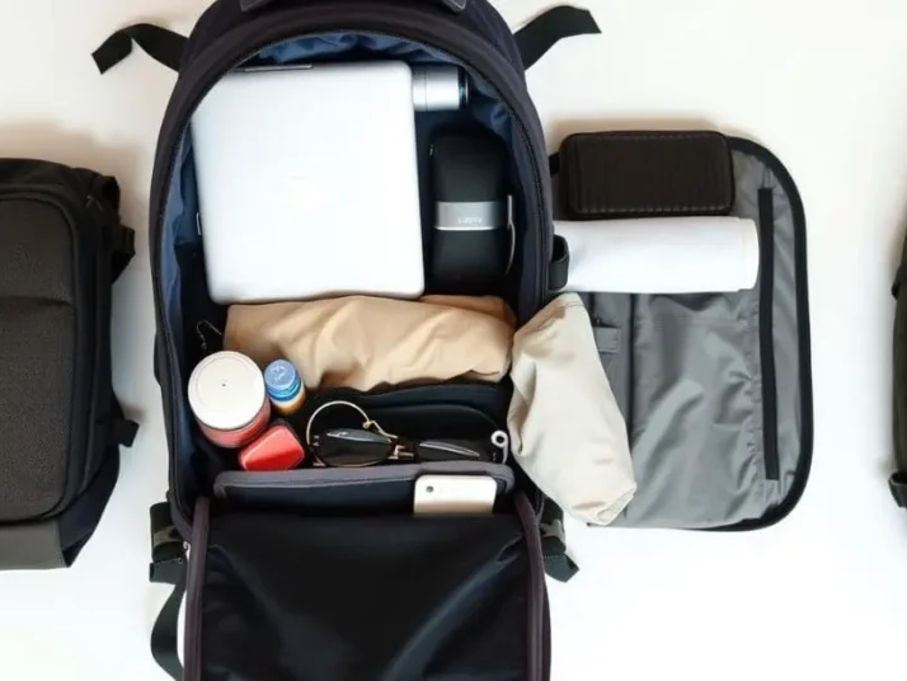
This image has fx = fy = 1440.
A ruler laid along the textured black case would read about 0.16m.
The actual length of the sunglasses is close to 0.16m.
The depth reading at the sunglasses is 1.17m.
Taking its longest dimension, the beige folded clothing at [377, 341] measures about 0.24m.
